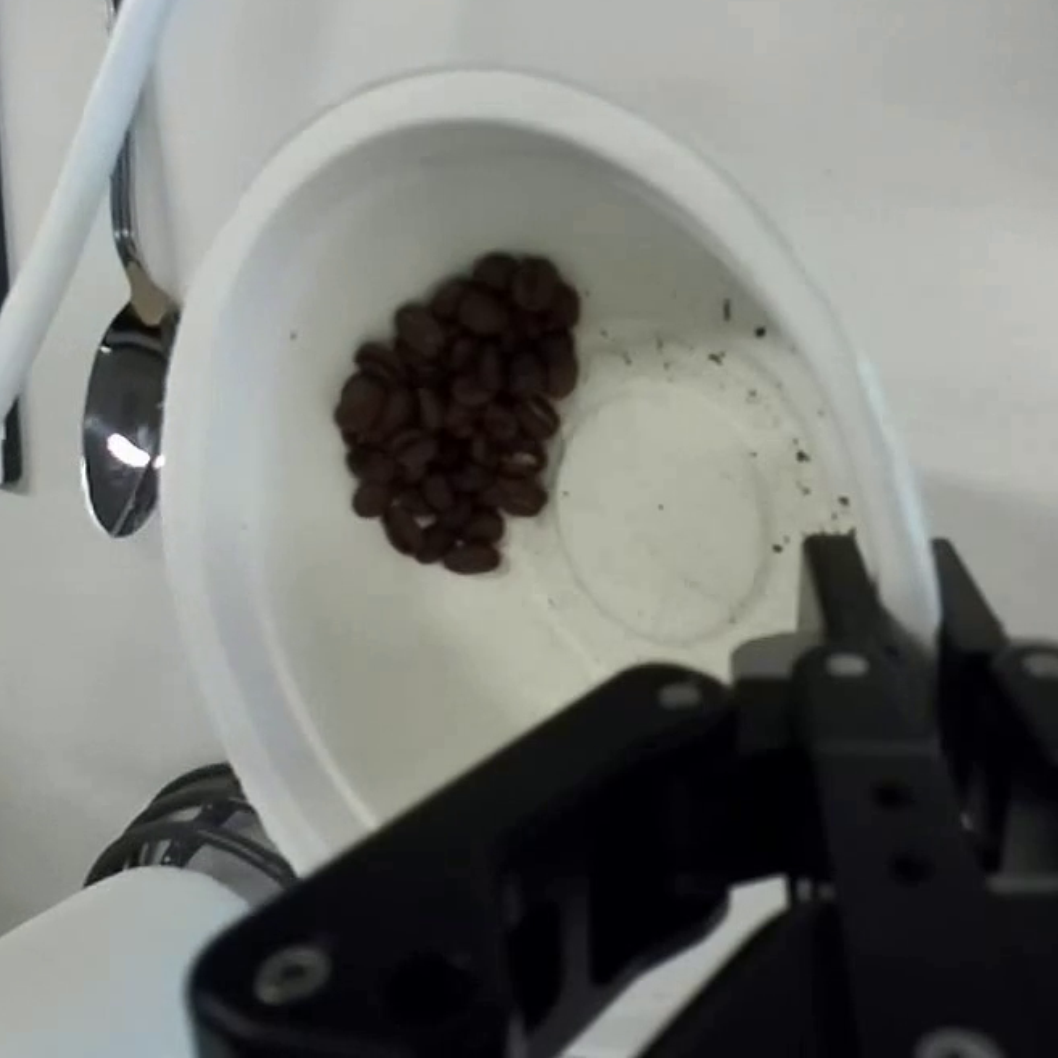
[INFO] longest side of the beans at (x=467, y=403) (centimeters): 6.0
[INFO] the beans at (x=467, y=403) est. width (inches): 1.6
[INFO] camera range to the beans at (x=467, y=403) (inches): 8.2
